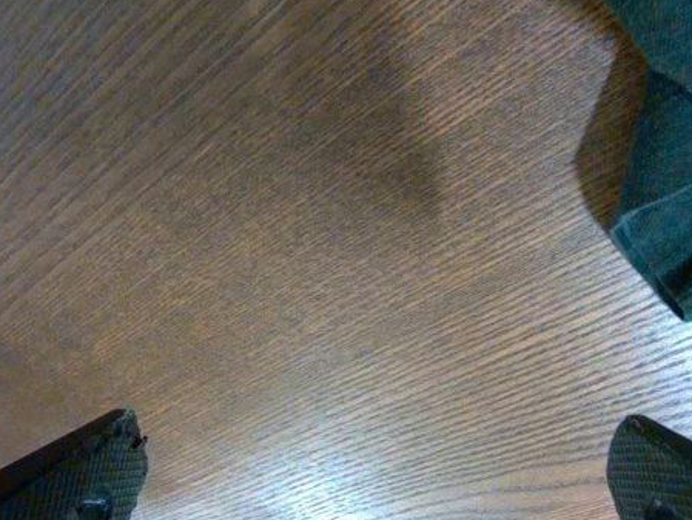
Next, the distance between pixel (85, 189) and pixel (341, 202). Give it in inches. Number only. 3.4
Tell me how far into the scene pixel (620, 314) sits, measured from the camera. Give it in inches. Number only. 5.5
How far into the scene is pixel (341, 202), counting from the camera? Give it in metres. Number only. 0.148
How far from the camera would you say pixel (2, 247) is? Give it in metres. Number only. 0.189
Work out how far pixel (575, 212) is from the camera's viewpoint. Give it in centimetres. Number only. 13.2
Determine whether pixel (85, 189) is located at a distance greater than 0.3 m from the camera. No
